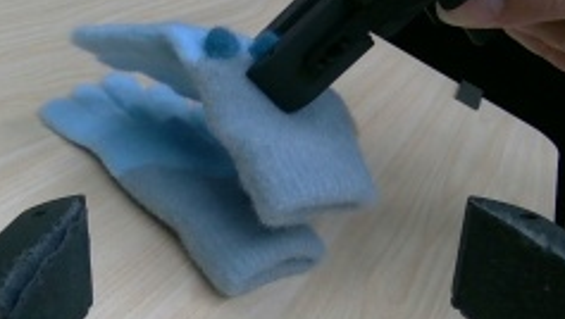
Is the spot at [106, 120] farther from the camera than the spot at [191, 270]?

yep

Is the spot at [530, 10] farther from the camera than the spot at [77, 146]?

nope

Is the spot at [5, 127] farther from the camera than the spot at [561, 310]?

yep

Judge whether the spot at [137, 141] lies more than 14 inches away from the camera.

nope

